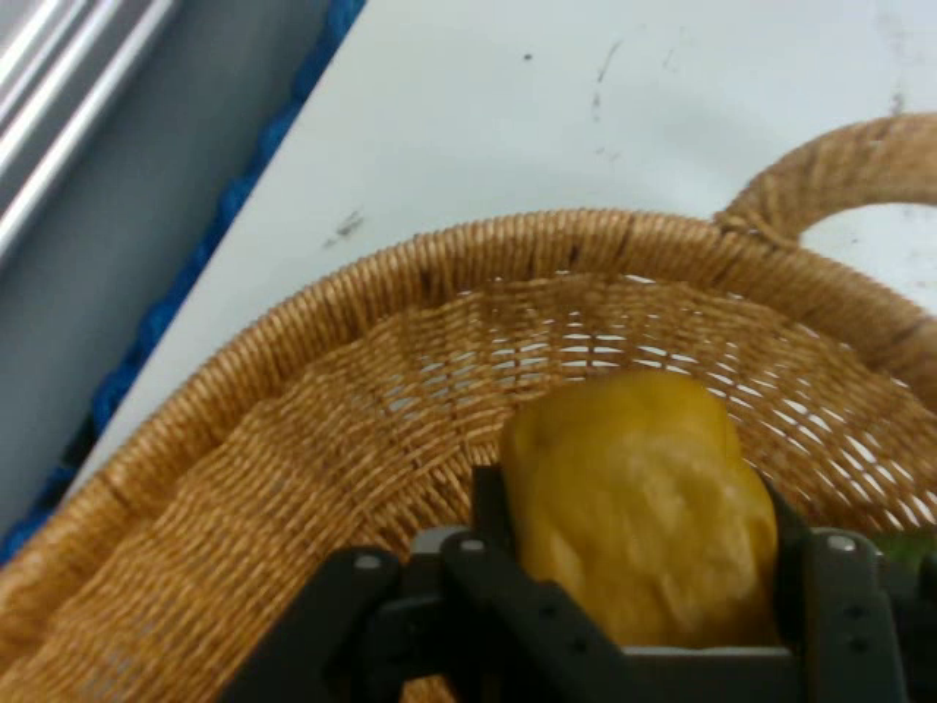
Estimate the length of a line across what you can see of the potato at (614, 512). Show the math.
Real size ≈ 4.4 cm
Opposite edges: (513, 518), (771, 503)
Size in pixels = √((771 - 513)² + (518 - 503)²) = 258 px
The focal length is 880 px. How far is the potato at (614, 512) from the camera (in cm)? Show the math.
Depth = focal length · real size / size in pixels = 880 · 4.4 / 258 = 15.0 cm
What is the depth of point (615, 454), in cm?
15.2
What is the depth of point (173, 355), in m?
0.312
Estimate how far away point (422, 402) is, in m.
0.269
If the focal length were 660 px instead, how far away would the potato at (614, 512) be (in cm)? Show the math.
Depth = focal length · real size / size in pixels = 660 · 4.4 / 258 = 11.3 cm
